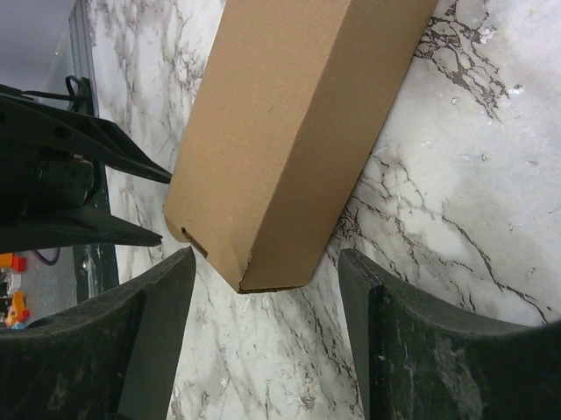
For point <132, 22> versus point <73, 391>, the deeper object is point <132, 22>.
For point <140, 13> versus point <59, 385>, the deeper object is point <140, 13>.
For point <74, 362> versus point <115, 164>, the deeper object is point <115, 164>.
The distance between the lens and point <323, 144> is 16 cm.
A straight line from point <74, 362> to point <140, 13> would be 46 cm long.
